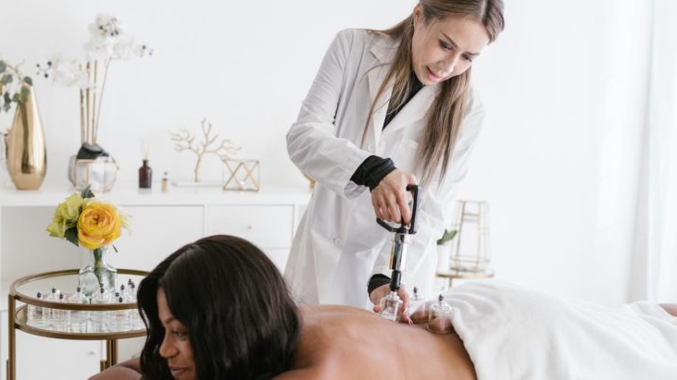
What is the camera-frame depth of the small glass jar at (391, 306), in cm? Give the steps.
Edges: (390, 291), (391, 321)
Actual span across the line of sight ~ 5.9 cm
Span in the image = sqrt((391 - 390)**2 + (321 - 291)**2) = 30 px
Focal length ~ 830 px
Distance from the camera = focal length * actual span / span in the image = 830 * 5.9 / 30 = 163.2 cm
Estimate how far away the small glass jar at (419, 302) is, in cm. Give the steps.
Edges: (416, 286), (414, 323)
Actual span across the line of sight ~ 7.6 cm
Span in the image = sqrt((416 - 414)**2 + (323 - 286)**2) = 37 px
Distance from the camera = focal length * actual span / span in the image = 830 * 7.6 / 37 = 170.5 cm
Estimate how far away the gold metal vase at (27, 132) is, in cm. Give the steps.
Edges: (25, 87), (32, 191)
Actual span across the line of sight ~ 35.2 cm
Span in the image = sqrt((32 - 25)**2 + (191 - 87)**2) = 104 px
Distance from the camera = focal length * actual span / span in the image = 830 * 35.2 / 104 = 280.9 cm
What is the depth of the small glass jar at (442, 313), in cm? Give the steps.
Edges: (442, 294), (440, 332)
Actual span across the line of sight ~ 7.6 cm
Span in the image = sqrt((442 - 440)**2 + (332 - 294)**2) = 38 px
Distance from the camera = focal length * actual span / span in the image = 830 * 7.6 / 38 = 166.0 cm
